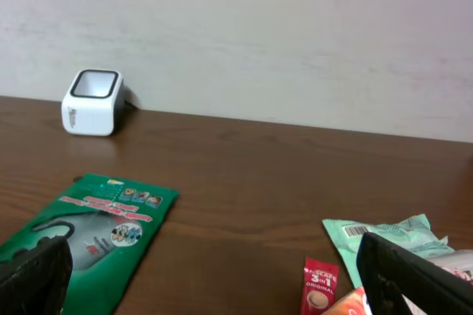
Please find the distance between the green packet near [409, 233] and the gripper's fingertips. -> approximately 30.9 cm
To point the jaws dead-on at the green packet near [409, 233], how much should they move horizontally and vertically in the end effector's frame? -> right 21.7 cm; down 13.3 cm
